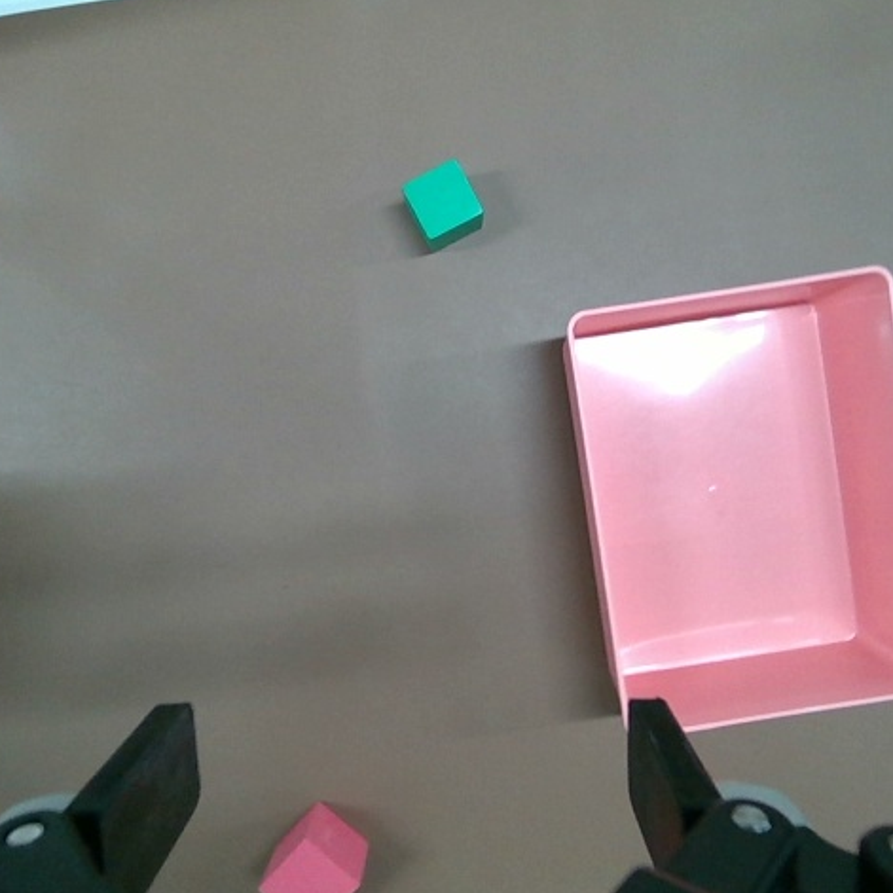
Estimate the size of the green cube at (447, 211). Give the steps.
Actual size ≈ 5.6 cm
Opposite edges: (428, 173), (460, 237)
Size in pixels = √((460 − 428)² + (237 − 173)²) = 72 px
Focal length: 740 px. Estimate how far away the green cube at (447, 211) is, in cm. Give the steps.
Distance from the camera = focal length × actual size / size in pixels = 740 × 5.6 / 72 = 57.6 cm
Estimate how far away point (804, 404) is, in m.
0.637
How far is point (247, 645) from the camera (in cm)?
64.8
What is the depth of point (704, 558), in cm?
64.5
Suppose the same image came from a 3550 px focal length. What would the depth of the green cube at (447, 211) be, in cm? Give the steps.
Distance from the camera = focal length × actual size / size in pixels = 3550 × 5.6 / 72 = 276.1 cm
